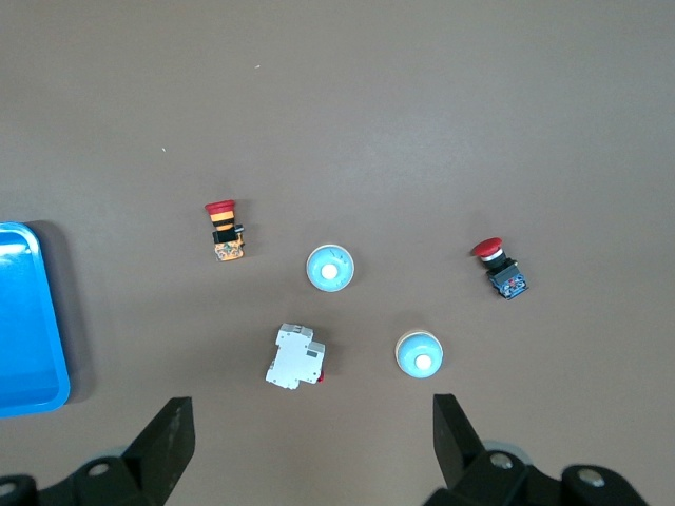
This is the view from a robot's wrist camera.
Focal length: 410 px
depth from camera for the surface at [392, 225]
550 mm.
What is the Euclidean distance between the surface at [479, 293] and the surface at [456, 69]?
298 mm.
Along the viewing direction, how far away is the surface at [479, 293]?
558 mm.
